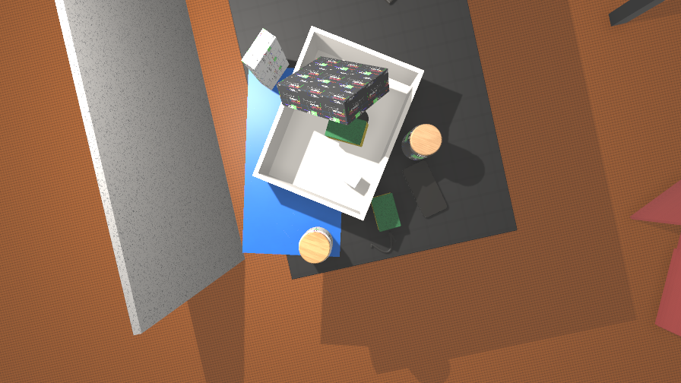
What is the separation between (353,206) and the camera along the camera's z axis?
984 mm

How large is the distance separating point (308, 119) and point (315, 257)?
38.3 centimetres

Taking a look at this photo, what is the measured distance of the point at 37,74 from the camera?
1684 mm

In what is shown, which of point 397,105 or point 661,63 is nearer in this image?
point 397,105

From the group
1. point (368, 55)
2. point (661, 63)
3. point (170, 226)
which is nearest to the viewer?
point (368, 55)

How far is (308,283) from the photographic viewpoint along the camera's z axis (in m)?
1.675

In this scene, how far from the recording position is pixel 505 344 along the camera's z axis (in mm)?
1660

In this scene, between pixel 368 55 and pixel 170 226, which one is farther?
pixel 170 226

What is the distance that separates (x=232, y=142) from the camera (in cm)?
167.0

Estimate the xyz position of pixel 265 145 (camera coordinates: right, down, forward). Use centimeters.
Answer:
(-18.7, -11.5, 86.9)

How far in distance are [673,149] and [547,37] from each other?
785 millimetres

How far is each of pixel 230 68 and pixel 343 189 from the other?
1.043 meters

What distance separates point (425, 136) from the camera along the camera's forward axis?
849mm

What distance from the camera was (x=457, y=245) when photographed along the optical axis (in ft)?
5.433

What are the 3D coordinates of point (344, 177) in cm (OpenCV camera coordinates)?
(1.2, -4.0, 98.3)

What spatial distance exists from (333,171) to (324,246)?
0.219 metres

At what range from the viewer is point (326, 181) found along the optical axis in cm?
98.4

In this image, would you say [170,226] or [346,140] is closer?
[346,140]

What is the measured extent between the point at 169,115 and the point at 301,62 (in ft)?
2.069

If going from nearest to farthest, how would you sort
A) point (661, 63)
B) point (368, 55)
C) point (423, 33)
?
1. point (368, 55)
2. point (423, 33)
3. point (661, 63)

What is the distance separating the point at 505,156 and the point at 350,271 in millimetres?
920

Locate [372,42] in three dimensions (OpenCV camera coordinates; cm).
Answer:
(8.9, -42.0, 97.8)

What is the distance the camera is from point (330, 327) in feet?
5.501
